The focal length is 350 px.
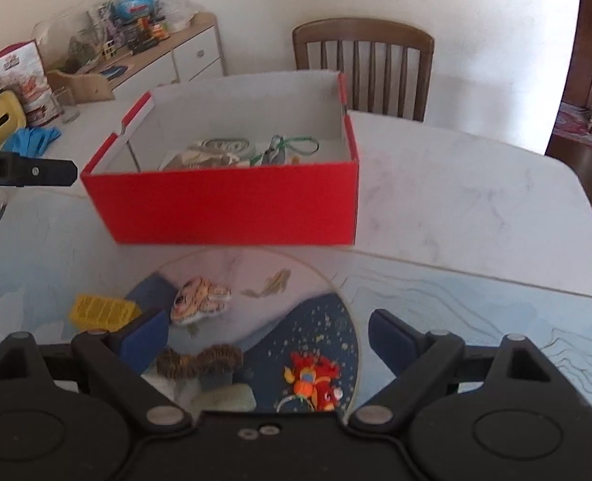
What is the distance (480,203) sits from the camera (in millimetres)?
400

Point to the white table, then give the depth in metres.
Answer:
(468,201), 0.403 metres

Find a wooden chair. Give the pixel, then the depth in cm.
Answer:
[363,31], 96.0 cm

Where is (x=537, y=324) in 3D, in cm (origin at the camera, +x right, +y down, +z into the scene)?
(24.0, 8.4, 28.4)

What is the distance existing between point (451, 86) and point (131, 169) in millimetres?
1095

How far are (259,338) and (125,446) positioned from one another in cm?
26.4

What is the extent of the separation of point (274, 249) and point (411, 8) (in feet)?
3.283

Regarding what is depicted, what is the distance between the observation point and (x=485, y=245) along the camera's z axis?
0.355 metres

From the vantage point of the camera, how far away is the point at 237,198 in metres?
0.321

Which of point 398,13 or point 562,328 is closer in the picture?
point 562,328

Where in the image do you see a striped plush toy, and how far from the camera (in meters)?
[198,301], 0.299 meters

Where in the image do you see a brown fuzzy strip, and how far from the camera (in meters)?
[198, 361], 0.242 meters

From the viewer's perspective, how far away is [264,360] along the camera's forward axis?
0.289m

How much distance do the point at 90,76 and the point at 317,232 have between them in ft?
2.452

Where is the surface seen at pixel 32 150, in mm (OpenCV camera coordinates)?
(-549, -187, 574)

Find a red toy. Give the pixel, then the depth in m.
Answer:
(315,382), 0.261 m

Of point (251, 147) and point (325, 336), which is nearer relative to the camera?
point (325, 336)

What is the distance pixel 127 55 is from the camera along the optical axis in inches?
36.04

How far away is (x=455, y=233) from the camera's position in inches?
14.58

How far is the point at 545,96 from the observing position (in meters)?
0.952

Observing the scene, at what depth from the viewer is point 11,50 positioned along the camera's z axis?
1.780 ft

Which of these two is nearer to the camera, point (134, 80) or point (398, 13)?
point (134, 80)
